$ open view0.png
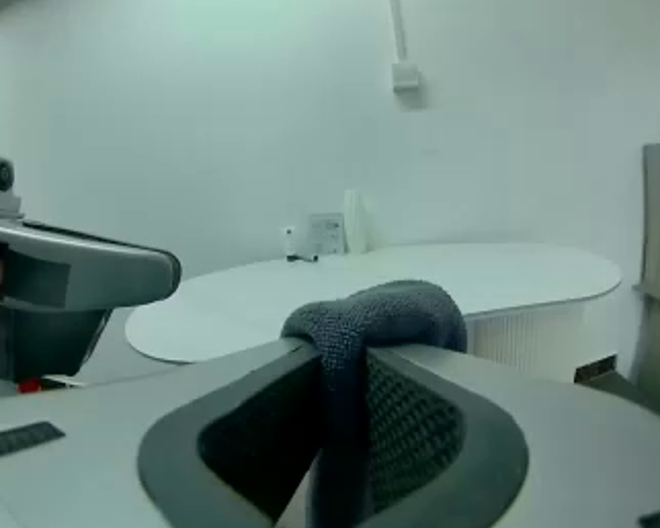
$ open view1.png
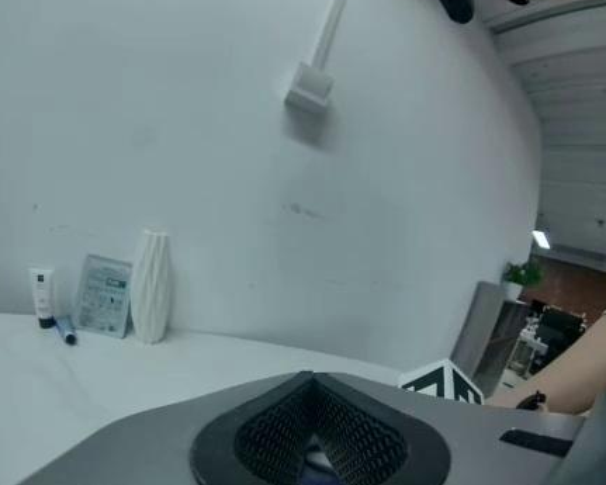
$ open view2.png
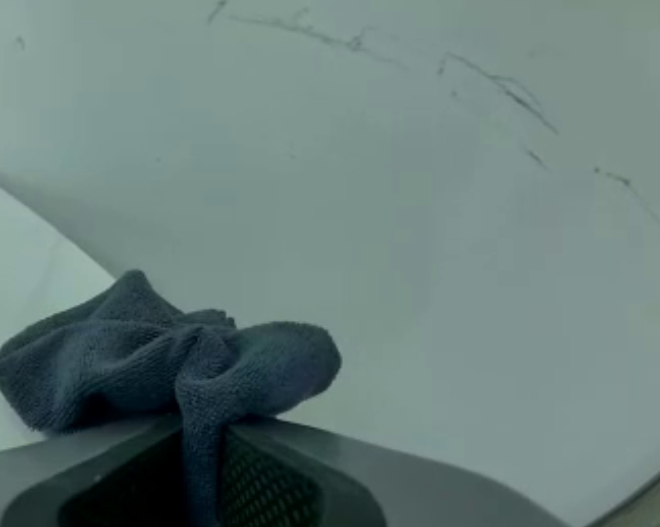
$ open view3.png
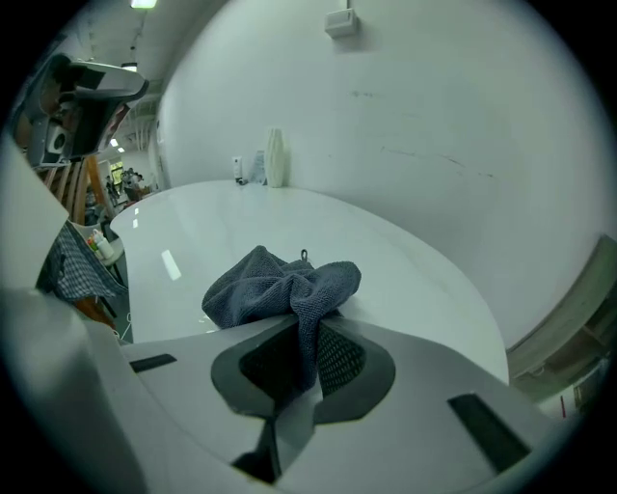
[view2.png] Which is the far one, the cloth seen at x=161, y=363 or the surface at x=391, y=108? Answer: The surface at x=391, y=108 lies farther out.
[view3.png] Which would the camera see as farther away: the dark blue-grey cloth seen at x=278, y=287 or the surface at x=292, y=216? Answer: It's the surface at x=292, y=216.
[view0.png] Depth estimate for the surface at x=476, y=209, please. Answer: It's roughly 1.016 m from the lens.
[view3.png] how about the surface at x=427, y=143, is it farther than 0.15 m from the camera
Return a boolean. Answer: true
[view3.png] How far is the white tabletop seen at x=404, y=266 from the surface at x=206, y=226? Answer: Straight line: 0.365 m.
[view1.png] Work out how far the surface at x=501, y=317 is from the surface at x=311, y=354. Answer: About 1.183 m.
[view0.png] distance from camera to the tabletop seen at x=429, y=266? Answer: 0.833 m.
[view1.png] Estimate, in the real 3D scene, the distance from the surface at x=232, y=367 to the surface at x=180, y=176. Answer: The distance is about 0.382 m.
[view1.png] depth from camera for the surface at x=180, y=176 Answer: 0.384 m from the camera.
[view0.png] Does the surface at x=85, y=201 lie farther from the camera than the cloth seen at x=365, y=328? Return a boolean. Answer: true
